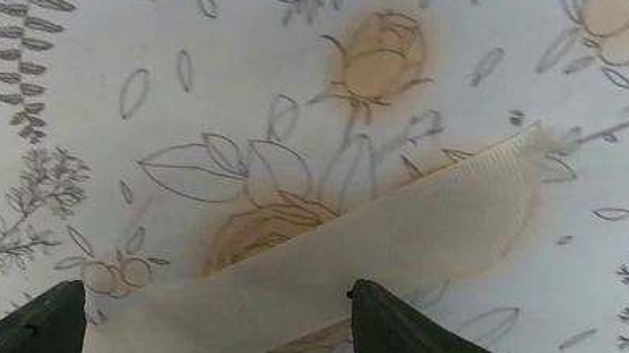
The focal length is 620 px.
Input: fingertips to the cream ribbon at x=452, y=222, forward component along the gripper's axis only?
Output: About 0.4 inches.
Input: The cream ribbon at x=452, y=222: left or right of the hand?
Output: Right.
